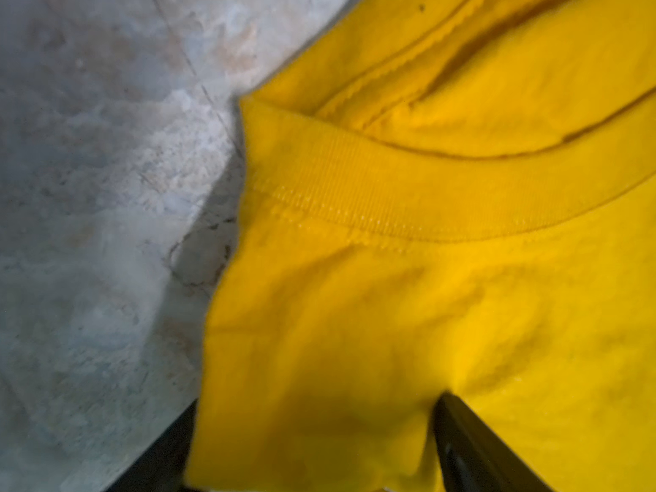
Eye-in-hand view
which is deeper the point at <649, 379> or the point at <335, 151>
the point at <649, 379>
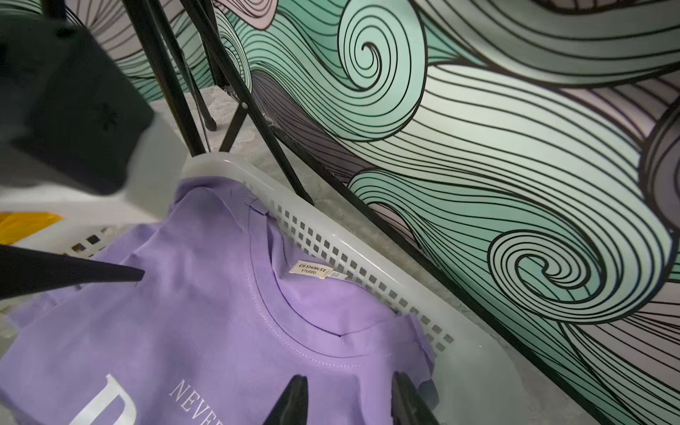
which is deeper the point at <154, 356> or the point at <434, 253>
the point at <434, 253>
